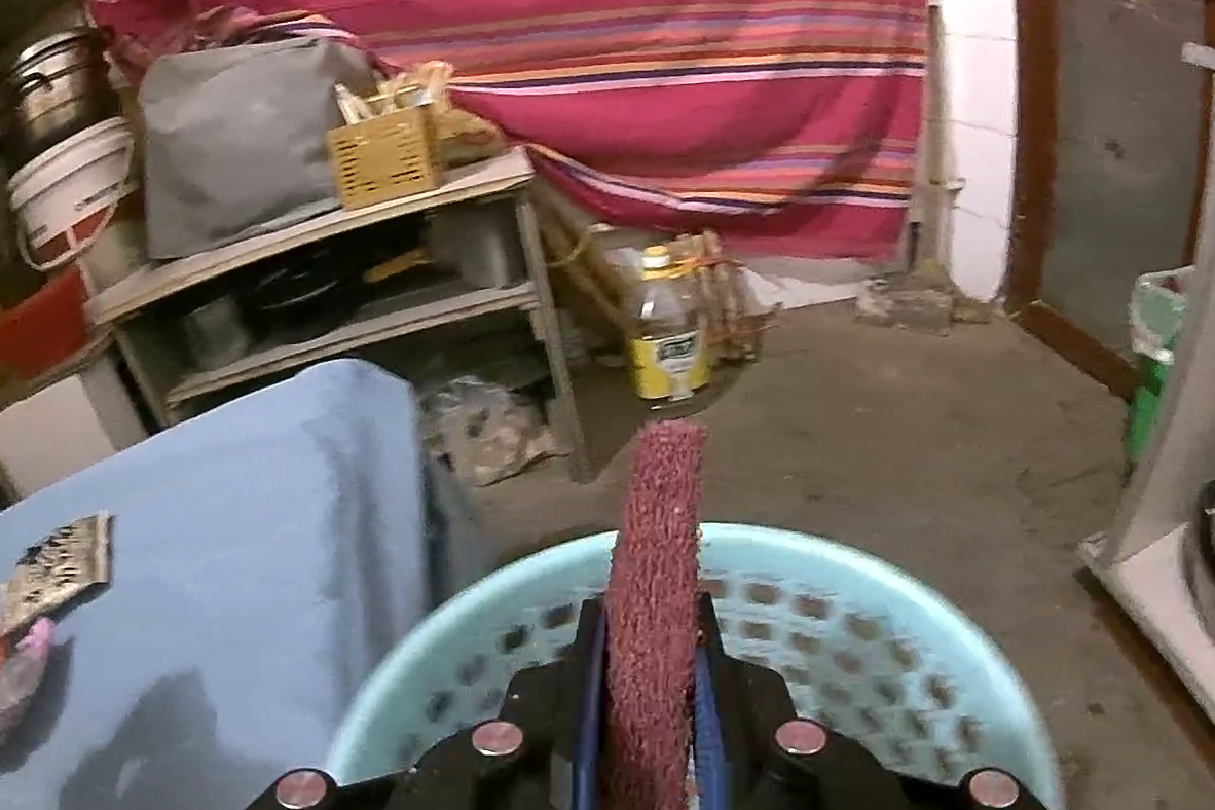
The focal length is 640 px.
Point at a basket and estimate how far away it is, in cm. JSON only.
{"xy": [382, 157], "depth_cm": 78.7}
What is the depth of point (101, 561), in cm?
32.2
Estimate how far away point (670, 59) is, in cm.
109.0
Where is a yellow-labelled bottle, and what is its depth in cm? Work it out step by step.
Position in the image: (668, 353)
Edge pixels: (637, 329), (705, 321)
Size in the image = √((705 - 637)² + (329 - 321)²) = 68 px
Real size ≈ 13.5 cm
Distance = focal length × real size / size in the image = 640 × 13.5 / 68 = 127.1 cm
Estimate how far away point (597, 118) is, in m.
1.129
